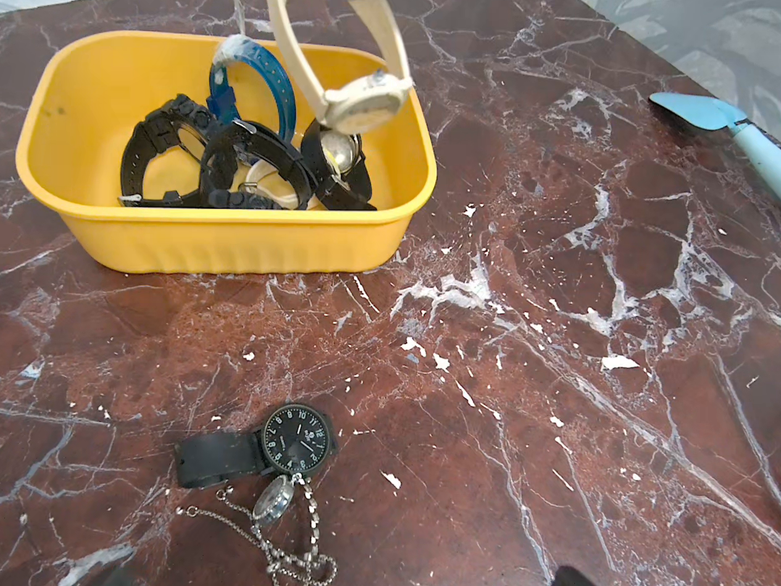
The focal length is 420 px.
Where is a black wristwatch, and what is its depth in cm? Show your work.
Location: (268, 449)
Edges: (175, 452), (334, 436)
Size in the image = sqrt((334 - 175)^2 + (452 - 436)^2) = 160 px
True size ≈ 8.5 cm
Distance = focal length * true size / size in the image = 420 * 8.5 / 160 = 22.3 cm
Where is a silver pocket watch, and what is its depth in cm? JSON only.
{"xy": [273, 501], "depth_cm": 20.7}
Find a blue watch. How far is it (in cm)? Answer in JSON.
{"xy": [269, 71], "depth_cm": 28.0}
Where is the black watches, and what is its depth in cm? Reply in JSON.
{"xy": [216, 160], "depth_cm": 28.1}
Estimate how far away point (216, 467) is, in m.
0.206
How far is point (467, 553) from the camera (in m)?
0.228
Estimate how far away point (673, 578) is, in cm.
23.6
